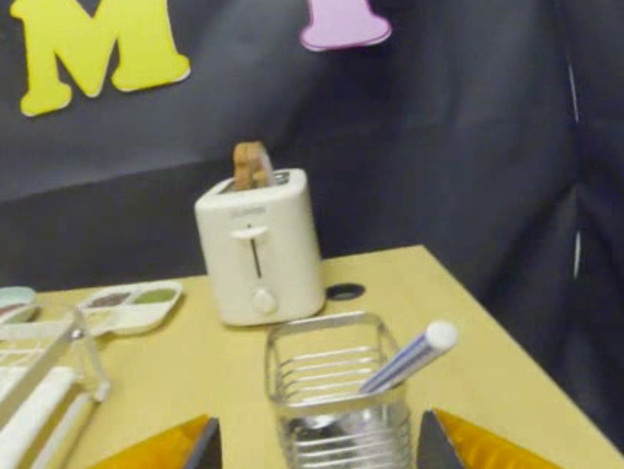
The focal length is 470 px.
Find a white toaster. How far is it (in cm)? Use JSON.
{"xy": [256, 225], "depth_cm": 47.8}
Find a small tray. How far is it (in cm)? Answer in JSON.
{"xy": [126, 310], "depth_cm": 58.9}
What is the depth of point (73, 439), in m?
0.314
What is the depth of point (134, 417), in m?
0.351
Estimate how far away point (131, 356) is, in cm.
46.9
